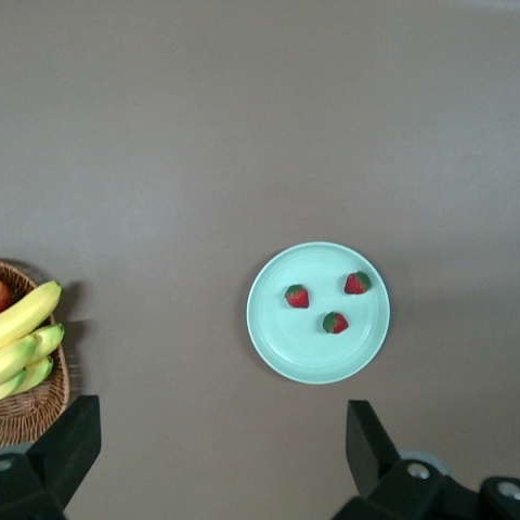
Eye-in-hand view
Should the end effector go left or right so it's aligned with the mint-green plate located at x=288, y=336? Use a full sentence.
The mint-green plate located at x=288, y=336 is positioned to the gripper's right.
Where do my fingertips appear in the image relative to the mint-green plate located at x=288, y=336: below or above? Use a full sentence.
The fingertips appear below the mint-green plate located at x=288, y=336 in the image.
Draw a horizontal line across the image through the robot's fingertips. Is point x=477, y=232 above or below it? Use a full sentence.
Point x=477, y=232 appears above the robot's fingertips in the image.
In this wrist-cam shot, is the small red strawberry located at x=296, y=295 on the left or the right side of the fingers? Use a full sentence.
From the hand's current position, the small red strawberry located at x=296, y=295 is to the right.
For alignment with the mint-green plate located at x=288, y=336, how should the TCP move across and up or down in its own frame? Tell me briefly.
Move 2.5 in to the right and 3.1 in down.
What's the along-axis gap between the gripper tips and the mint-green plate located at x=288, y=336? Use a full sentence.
The axial distance from the jaws to the mint-green plate located at x=288, y=336 is 17.2 in.
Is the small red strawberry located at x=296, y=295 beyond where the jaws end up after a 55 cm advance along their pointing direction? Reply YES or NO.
NO
